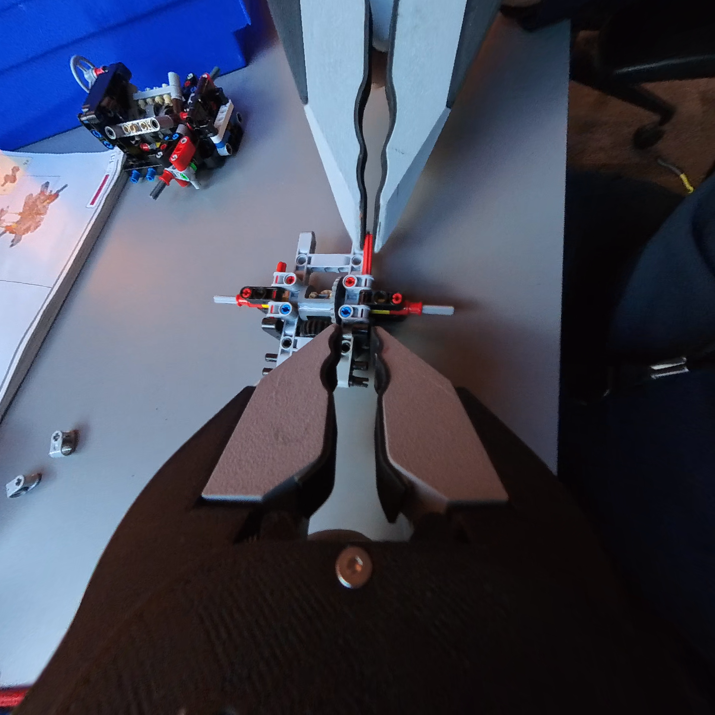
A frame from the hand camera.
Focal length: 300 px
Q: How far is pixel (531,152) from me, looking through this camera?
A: 185 mm or so.
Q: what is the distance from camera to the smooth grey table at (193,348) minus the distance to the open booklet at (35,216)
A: I'd say -65 mm.
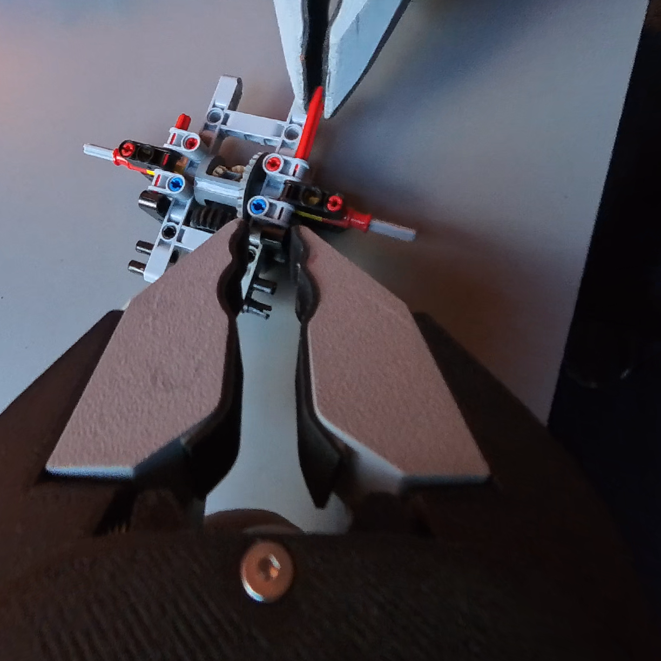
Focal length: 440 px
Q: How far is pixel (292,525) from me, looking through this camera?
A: 149 mm or so.
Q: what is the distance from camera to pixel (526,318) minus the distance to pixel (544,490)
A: I'd say 86 mm.
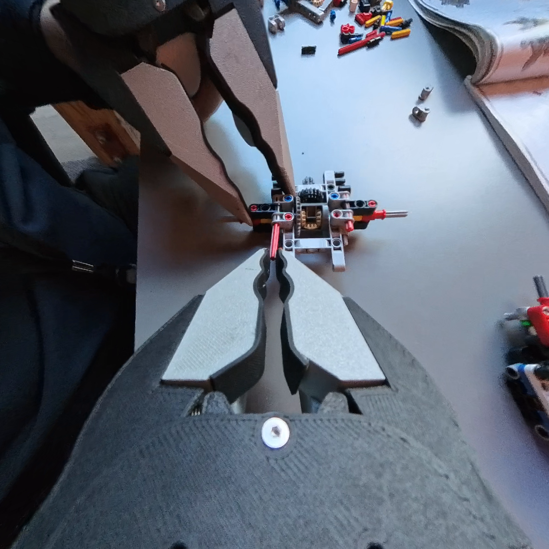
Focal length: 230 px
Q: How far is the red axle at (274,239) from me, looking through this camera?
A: 151 mm or so.
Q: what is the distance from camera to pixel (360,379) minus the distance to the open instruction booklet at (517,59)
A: I'd say -146 mm.
